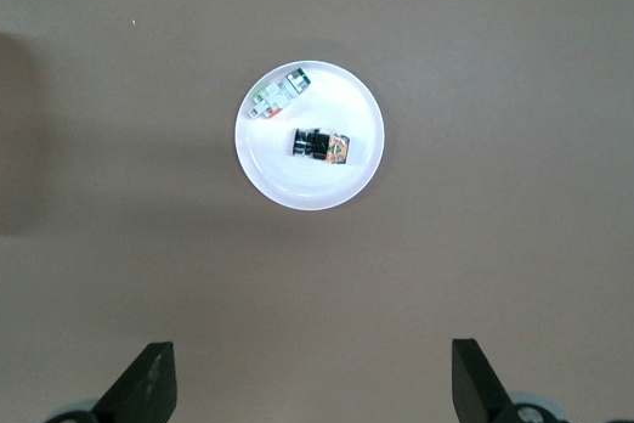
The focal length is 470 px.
Question: the pink plate, width
(Unit: cm) A rough figure will do.
Answer: 18

Question: Distance of the pink plate at (310,184) relative to the orange switch at (321,146), in cm? A rough figure will do.
Answer: 5

